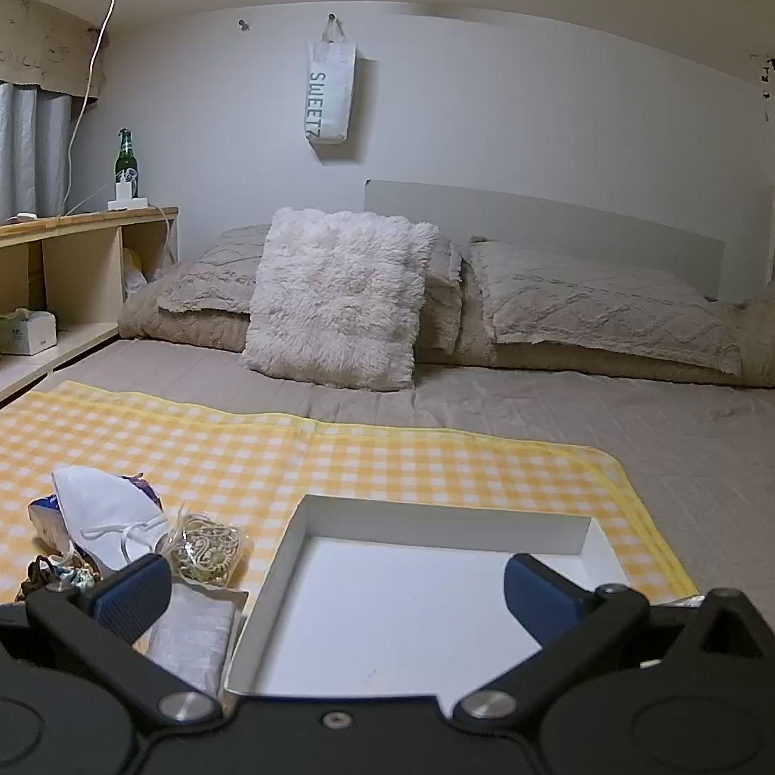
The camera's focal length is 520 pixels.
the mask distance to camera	46 centimetres
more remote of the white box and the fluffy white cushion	the fluffy white cushion
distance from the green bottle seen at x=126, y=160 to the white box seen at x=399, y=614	148 centimetres
